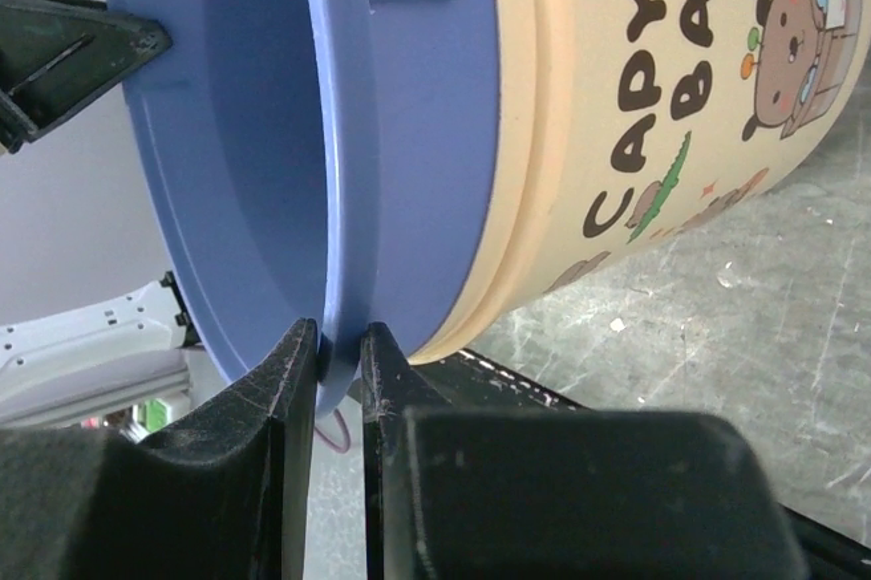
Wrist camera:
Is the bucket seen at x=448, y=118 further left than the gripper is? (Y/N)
N

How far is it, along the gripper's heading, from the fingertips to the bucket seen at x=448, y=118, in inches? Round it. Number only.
1

